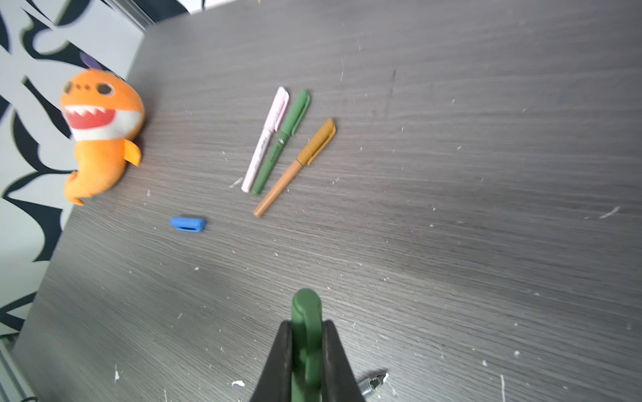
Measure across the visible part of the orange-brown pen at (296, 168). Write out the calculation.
Actual size ≈ 13.5 cm
Endpoints: (256, 216), (334, 124)
Size in pixels = √((334 − 256)² + (216 − 124)²) = 121 px
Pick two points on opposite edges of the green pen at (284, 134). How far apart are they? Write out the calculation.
Actual size ≈ 13.7 cm
Endpoints: (255, 194), (306, 92)
Size in pixels = √((306 − 255)² + (194 − 92)²) = 114 px
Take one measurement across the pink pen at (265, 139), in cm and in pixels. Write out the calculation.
Actual size ≈ 13.8 cm
Endpoints: (245, 192), (285, 90)
Size in pixels = √((285 − 245)² + (192 − 90)²) = 110 px
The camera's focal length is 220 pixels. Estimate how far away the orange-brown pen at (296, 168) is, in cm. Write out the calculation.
Distance from the camera = focal length × actual size / size in pixels = 220 × 13.5 / 121 = 24.5 cm
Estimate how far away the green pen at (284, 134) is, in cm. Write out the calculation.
Distance from the camera = focal length × actual size / size in pixels = 220 × 13.7 / 114 = 26.4 cm
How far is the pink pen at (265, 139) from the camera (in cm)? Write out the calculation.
Distance from the camera = focal length × actual size / size in pixels = 220 × 13.8 / 110 = 27.6 cm
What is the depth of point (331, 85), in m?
0.28
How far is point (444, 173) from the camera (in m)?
0.20
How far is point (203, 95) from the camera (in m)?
0.39
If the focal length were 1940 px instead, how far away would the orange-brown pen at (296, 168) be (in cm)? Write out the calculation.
Distance from the camera = focal length × actual size / size in pixels = 1940 × 13.5 / 121 = 216.4 cm
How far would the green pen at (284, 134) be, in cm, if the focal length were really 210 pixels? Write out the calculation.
Distance from the camera = focal length × actual size / size in pixels = 210 × 13.7 / 114 = 25.2 cm
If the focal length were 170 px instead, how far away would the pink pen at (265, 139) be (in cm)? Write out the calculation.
Distance from the camera = focal length × actual size / size in pixels = 170 × 13.8 / 110 = 21.3 cm
